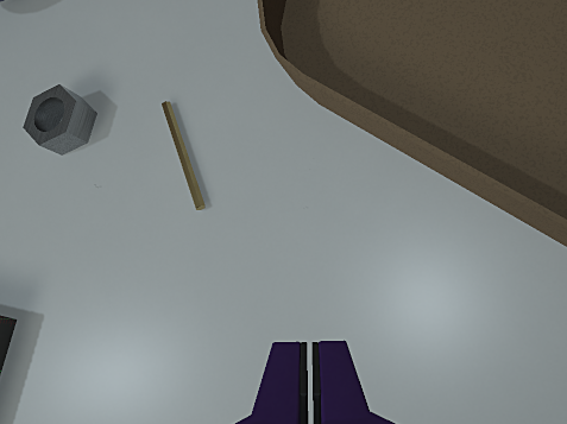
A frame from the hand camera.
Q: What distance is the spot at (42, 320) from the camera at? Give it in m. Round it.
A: 0.23
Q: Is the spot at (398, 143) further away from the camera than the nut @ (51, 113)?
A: no
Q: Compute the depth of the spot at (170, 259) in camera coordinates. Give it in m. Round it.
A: 0.21
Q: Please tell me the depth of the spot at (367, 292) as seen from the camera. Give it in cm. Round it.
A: 18
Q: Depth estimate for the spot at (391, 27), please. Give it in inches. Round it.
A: 8
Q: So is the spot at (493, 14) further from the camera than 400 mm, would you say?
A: no
